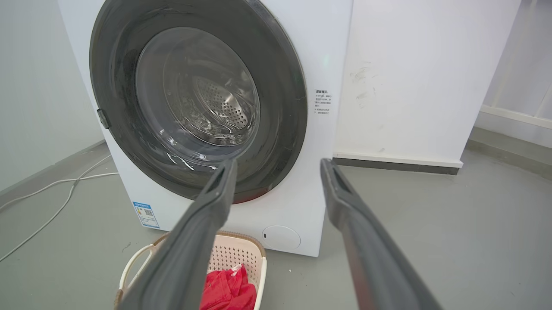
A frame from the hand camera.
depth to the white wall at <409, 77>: 896 millimeters
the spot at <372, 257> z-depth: 63 millimeters
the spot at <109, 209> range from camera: 894 millimeters
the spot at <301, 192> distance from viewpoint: 540 millimeters
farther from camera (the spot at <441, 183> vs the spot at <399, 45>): the spot at <441, 183>
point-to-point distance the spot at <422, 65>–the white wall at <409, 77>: 64 millimeters
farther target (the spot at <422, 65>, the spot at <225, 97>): the spot at <422, 65>
